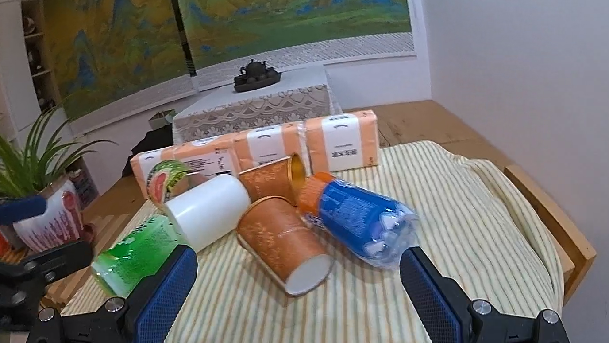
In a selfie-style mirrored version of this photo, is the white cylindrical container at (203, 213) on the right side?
yes
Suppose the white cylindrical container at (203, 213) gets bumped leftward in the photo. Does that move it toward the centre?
no
